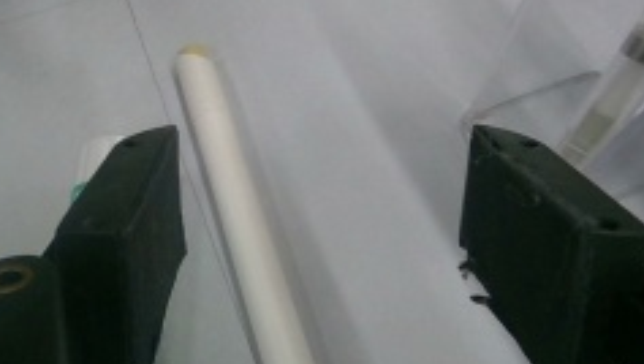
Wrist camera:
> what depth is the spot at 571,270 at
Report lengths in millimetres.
Somewhere near 76 millimetres.
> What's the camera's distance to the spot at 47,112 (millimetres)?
Depth: 191 millimetres.
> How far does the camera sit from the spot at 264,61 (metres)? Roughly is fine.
Looks like 0.20 metres.
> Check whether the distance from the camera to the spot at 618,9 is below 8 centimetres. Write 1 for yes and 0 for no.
0
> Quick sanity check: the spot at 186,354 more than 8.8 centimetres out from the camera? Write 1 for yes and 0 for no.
1
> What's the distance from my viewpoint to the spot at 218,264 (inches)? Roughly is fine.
Its depth is about 7 inches.
